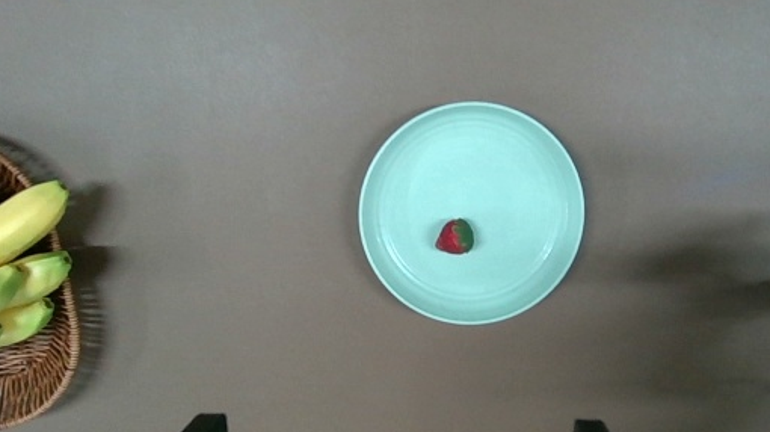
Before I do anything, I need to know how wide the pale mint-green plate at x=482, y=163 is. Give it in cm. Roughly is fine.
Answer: 20cm
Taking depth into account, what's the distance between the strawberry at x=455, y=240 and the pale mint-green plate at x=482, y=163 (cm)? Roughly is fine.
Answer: 7cm
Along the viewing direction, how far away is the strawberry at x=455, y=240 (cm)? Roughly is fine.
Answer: 51cm
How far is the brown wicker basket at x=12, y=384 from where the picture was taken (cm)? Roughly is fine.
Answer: 56cm
